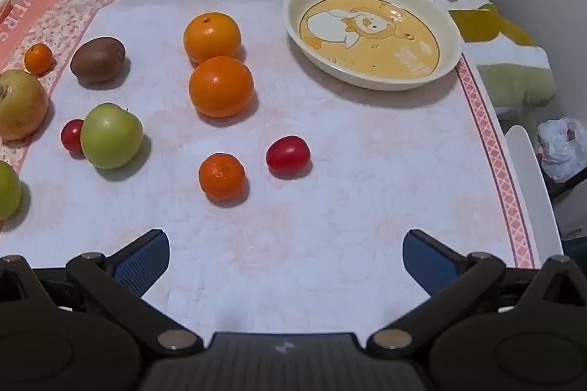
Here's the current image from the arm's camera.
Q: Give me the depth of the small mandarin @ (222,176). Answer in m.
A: That's 0.270m.
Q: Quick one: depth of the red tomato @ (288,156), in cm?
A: Around 28.8cm.
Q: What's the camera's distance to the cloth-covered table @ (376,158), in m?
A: Roughly 0.314m from the viewpoint.
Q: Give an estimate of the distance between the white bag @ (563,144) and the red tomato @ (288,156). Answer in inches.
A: approx 29.0in
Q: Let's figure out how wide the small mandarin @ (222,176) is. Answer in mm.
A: Roughly 36mm.
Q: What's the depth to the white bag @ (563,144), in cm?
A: Its depth is about 66.0cm.
